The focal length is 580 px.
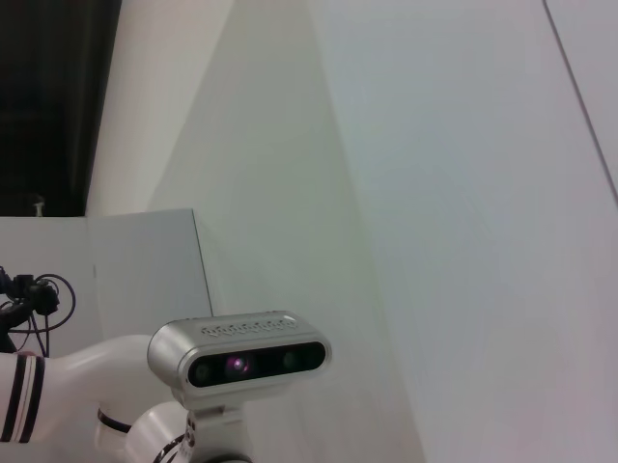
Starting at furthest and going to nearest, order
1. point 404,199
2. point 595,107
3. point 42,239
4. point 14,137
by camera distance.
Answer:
point 14,137
point 42,239
point 404,199
point 595,107

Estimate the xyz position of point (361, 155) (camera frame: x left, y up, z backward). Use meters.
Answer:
(-0.070, 0.117, -0.882)

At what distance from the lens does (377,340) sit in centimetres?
111.9

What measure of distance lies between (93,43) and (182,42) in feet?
5.573

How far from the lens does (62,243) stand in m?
2.022

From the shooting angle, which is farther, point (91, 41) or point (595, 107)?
point (91, 41)

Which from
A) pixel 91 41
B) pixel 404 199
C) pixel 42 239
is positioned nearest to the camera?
pixel 404 199

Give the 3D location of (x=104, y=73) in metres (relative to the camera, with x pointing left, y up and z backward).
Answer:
(1.332, 1.010, -3.731)

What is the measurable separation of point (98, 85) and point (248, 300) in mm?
2729

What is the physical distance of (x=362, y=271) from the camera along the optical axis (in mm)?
1149

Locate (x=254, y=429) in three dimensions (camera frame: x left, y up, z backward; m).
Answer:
(0.179, -0.577, -1.723)

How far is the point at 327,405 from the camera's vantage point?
1308mm

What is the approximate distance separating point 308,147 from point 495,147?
2.375ft

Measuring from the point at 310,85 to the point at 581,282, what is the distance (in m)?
0.865

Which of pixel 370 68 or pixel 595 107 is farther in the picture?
pixel 370 68

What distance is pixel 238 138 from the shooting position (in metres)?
1.707

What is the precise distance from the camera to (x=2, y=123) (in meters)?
4.534

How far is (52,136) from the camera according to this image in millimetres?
4579

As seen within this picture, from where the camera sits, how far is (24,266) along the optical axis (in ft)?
6.376

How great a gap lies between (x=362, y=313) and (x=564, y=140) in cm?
66.6

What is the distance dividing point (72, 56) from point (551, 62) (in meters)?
3.767

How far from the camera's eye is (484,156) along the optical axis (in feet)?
2.142

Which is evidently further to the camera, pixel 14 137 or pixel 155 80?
pixel 14 137
